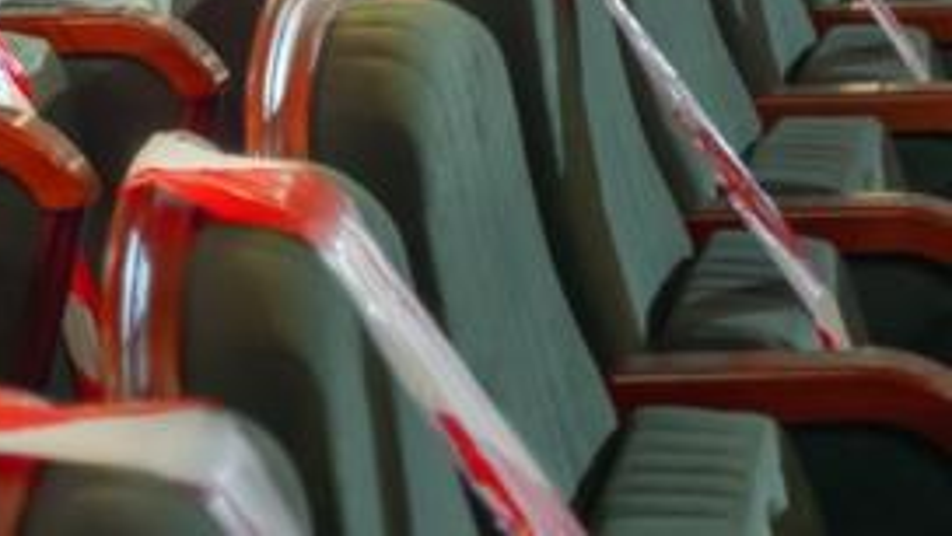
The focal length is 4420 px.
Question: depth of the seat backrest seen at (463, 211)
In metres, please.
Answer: 4.43 m.

